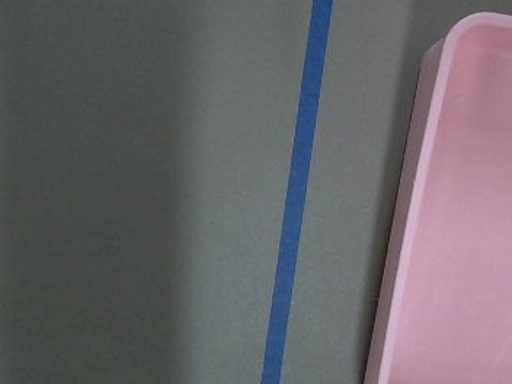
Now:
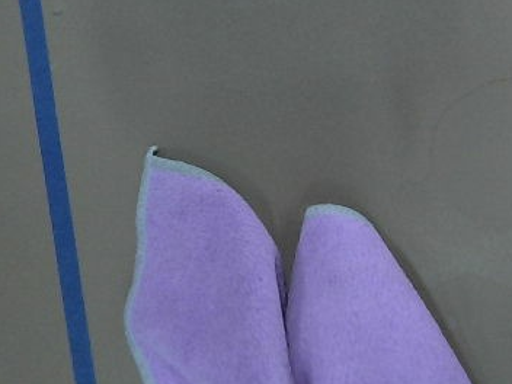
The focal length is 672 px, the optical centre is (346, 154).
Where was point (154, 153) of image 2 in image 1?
out of view
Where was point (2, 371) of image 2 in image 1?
out of view
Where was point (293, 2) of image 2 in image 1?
out of view
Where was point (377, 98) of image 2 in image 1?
out of view
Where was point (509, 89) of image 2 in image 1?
out of view
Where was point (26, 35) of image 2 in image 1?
out of view
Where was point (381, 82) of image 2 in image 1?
out of view
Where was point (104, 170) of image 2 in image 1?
out of view
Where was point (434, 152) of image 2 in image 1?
out of view
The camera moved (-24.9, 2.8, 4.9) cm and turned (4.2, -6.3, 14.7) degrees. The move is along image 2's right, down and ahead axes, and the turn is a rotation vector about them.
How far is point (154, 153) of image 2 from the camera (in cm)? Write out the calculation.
In image 1: out of view, so can't triangulate
Depth ≈ 30.8 cm
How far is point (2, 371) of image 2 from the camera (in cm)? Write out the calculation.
In image 1: out of view, so can't triangulate
Depth ≈ 31.9 cm
